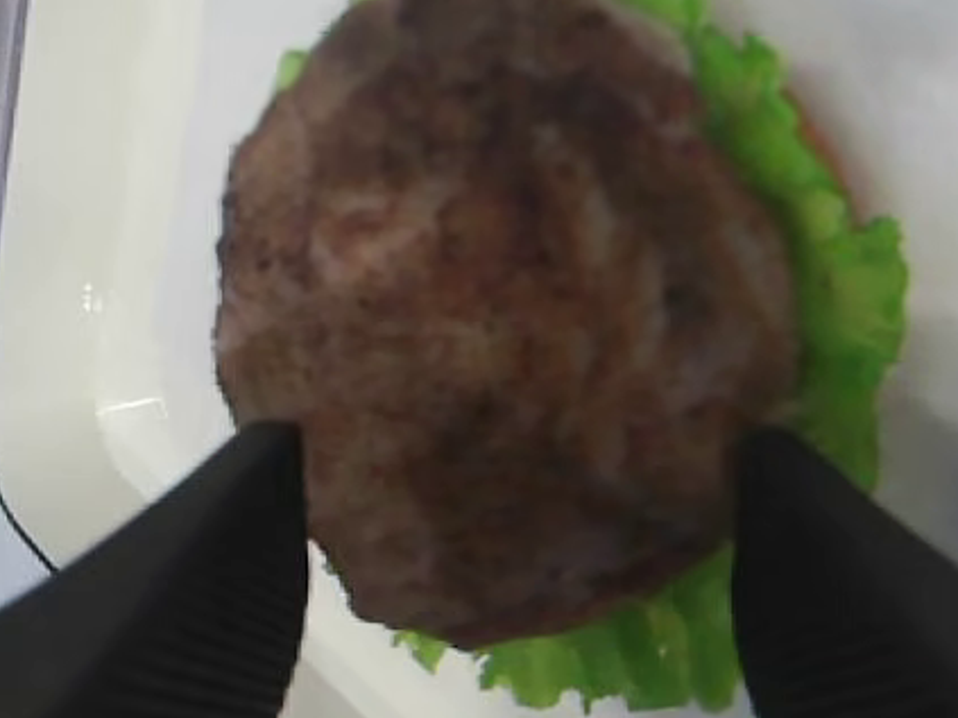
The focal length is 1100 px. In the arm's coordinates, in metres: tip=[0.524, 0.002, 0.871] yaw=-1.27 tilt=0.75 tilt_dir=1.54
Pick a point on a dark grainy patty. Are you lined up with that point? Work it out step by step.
Dark grainy patty: pixel (508, 291)
Spot straight below the gripper: (584, 461)
Error right in the picture ~ -0.011 m
Error up in the picture ~ 0.019 m
Picture right, in the arm's axes = (cos(yaw), sin(yaw)) = (cos(-1.27), sin(-1.27)) = (0.296, -0.955)
Picture up, in the arm's axes = (-sin(yaw), cos(yaw)) = (0.955, 0.296)
Move = error right * picture right + error up * picture up = -0.011 * (0.296, -0.955) + 0.019 * (0.955, 0.296) = (0.015, 0.016) m
Goal = tip + move = (0.524, 0.002) + (0.015, 0.016) = (0.539, 0.018) m
Distance to move = sqrt(0.015**2 + 0.016**2) = 0.022 m
Lined up (within 0.02 m)? 0.022 >= 0.02, so no
